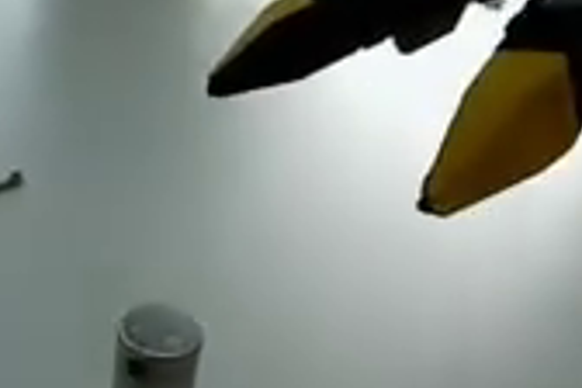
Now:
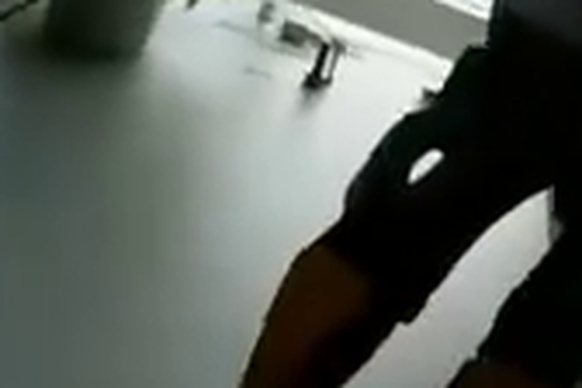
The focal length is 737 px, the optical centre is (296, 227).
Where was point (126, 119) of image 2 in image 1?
[188, 8]
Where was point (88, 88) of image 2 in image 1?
out of view
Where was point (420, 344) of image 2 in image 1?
hidden
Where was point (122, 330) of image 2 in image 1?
[188, 159]
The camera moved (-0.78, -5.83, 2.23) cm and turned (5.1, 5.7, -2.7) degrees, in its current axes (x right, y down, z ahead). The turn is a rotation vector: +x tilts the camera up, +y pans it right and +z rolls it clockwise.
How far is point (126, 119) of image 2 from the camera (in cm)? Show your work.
Match in image 1: (188, 8)
Lens distortion: too large to triangulate
Depth by eye ~ 65.4 cm
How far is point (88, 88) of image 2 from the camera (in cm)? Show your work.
Match in image 1: out of view, so can't triangulate
Depth by eye ~ 70.3 cm
